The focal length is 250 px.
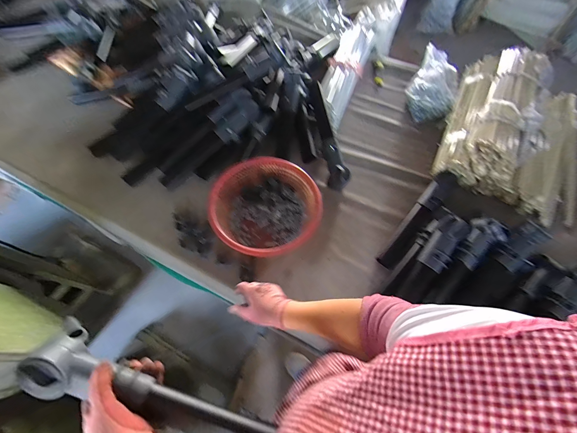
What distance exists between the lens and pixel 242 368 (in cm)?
121.8

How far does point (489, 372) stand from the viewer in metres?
0.185

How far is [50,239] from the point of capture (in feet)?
4.484

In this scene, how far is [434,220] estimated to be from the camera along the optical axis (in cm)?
75.9

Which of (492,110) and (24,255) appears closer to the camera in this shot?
(492,110)

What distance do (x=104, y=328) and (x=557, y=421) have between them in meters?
1.528

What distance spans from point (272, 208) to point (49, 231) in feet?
4.584

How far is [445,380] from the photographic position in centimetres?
19.9

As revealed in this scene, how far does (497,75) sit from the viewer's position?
3.318 feet

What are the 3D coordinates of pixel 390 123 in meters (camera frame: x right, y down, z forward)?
(0.409, -0.371, 1.019)

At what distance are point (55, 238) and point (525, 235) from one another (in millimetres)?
2032

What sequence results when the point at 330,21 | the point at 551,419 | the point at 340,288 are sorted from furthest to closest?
1. the point at 330,21
2. the point at 340,288
3. the point at 551,419

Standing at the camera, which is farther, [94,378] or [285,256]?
[285,256]

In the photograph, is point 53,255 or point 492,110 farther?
point 53,255

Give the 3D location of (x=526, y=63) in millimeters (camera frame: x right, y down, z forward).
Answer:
(864, -556, 926)

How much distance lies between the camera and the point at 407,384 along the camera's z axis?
0.706ft

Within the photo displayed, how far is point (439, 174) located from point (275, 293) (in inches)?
26.82

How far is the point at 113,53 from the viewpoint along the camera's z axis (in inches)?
44.76

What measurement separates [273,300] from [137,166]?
0.647 meters

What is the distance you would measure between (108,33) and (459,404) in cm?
161.8

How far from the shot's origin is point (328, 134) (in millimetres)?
840

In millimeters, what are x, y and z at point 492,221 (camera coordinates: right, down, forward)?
(542, 13, 678)

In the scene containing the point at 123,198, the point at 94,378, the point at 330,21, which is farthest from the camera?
the point at 330,21
